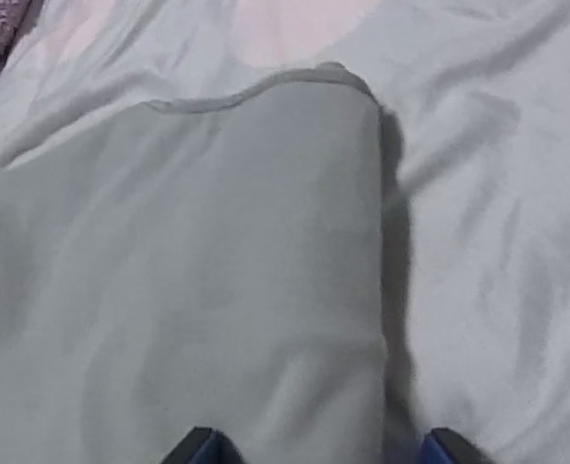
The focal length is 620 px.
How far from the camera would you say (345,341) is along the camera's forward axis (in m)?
0.131

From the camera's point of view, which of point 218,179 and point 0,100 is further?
point 0,100

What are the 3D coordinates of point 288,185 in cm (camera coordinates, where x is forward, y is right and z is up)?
(16.3, 0.1, 1.2)

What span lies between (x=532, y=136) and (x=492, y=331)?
5.8 centimetres

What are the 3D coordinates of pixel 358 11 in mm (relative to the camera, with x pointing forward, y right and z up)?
(231, 27, 84)

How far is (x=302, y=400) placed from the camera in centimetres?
12.5

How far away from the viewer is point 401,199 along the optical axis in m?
0.185

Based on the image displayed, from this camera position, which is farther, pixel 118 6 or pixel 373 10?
pixel 118 6

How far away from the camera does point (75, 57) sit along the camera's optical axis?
0.339 metres

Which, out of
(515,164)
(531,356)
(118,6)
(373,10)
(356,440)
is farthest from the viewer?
(118,6)

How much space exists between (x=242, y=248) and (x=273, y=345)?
0.029 m

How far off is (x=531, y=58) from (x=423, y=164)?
0.048 meters

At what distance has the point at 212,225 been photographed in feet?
0.537

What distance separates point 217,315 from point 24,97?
274mm

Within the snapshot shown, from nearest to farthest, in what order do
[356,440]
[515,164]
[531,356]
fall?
[356,440] → [531,356] → [515,164]

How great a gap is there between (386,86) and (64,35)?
24.6 cm

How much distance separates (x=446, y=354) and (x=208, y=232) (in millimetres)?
68

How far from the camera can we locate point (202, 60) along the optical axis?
270mm

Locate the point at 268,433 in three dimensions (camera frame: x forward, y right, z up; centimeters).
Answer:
(12.5, -0.4, -4.1)

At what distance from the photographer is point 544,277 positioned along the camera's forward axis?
0.498 feet

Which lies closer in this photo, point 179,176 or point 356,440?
point 356,440

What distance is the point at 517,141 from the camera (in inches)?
6.76

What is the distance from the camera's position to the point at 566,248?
15.1cm
